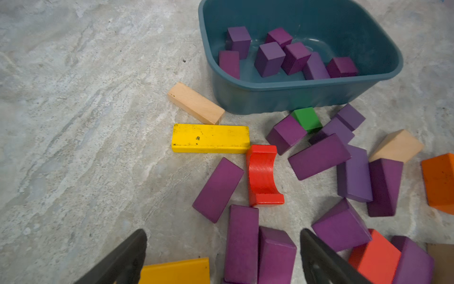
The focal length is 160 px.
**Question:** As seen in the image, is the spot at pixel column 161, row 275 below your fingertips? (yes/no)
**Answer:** Yes.

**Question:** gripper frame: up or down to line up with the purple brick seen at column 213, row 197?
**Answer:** It's down in the gripper's frame.

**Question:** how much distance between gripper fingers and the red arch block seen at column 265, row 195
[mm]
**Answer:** Around 69 mm, I'd say.

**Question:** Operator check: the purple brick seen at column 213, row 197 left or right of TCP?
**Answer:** I'd say left.

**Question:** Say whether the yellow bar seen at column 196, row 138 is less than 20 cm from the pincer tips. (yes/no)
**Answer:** yes

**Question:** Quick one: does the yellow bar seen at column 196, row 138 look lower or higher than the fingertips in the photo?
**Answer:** The yellow bar seen at column 196, row 138 is higher in the photo.

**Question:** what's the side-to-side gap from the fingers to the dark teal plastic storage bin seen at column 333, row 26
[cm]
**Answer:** 18.0 cm to the right, roughly.

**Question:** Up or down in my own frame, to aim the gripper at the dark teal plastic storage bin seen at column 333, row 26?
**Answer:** It's up in the gripper's frame.

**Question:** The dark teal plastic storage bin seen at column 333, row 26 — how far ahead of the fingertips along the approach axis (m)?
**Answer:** Roughly 0.252 m ahead of the tips.

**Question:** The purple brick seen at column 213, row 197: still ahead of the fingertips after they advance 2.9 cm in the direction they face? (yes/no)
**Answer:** yes

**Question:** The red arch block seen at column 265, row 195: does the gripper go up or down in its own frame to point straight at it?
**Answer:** You'd move down.

